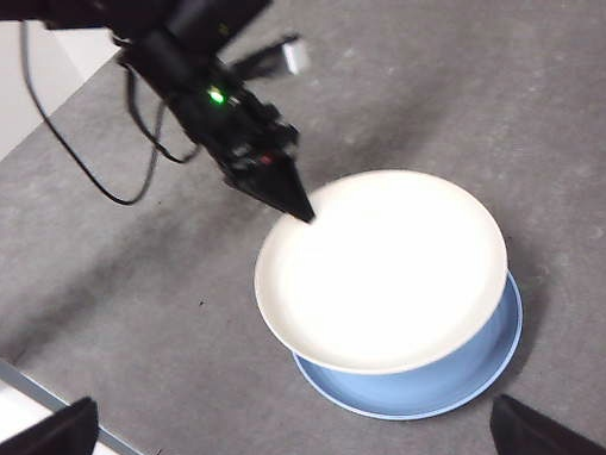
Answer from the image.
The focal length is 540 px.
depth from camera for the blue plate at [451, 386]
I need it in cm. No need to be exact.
about 44 cm
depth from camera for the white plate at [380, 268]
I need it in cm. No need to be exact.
about 44 cm
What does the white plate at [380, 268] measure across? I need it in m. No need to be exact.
about 0.19 m
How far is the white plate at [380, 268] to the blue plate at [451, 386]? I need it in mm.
about 112 mm
